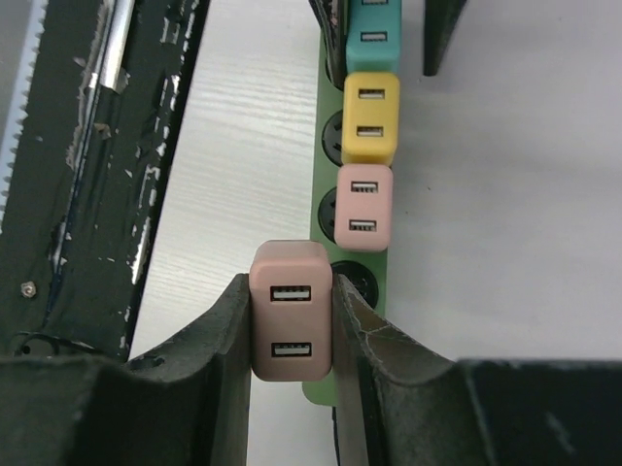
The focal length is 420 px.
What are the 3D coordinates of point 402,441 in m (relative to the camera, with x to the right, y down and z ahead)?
(0.012, 0.028, 0.056)

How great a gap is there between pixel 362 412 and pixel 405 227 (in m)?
0.208

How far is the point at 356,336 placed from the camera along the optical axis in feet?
0.294

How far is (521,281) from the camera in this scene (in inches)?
10.18

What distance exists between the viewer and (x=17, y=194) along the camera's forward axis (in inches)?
11.70

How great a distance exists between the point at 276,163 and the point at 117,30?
0.502 feet

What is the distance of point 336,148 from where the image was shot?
0.243 metres

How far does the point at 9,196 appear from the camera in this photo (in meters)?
0.298

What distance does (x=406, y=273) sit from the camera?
26.7 centimetres

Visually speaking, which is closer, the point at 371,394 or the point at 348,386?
the point at 371,394

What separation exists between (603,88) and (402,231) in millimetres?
147

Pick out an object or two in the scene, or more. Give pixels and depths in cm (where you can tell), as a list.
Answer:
- dusty pink plug [290,325]: 12.7 cm
- bare socket [359,283]

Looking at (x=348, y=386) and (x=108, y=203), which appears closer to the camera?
(x=348, y=386)

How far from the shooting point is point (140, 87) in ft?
0.960

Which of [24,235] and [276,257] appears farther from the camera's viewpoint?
[24,235]

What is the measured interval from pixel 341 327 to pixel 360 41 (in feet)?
0.492

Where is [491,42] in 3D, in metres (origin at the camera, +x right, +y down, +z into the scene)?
(0.113, -0.120, 0.267)

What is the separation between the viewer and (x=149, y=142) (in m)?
0.290
